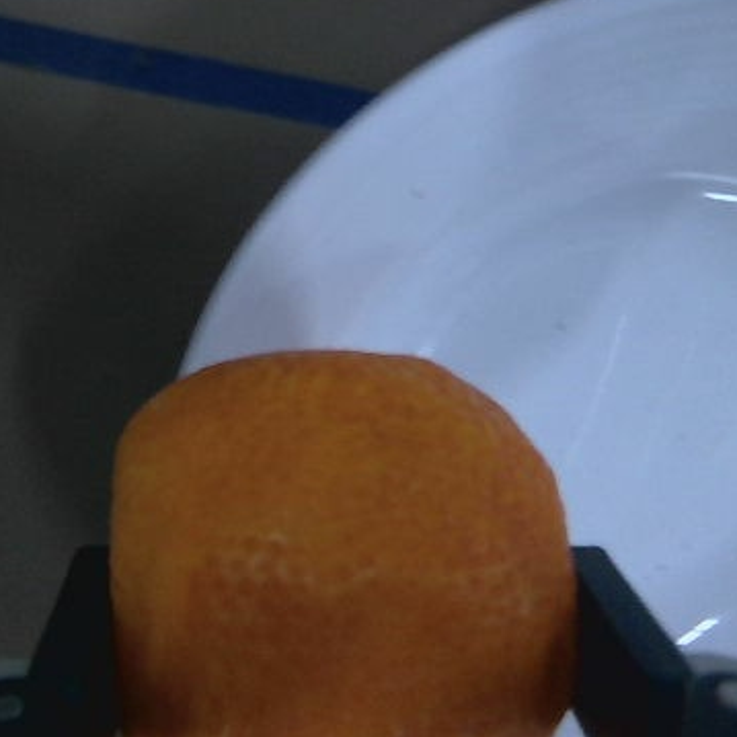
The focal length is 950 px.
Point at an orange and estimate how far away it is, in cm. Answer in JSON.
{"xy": [343, 567], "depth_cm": 12.7}
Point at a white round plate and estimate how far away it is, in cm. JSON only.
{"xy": [631, 208], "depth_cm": 21.0}
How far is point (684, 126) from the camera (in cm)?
19.4
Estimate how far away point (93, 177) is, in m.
0.214
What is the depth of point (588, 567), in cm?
14.2
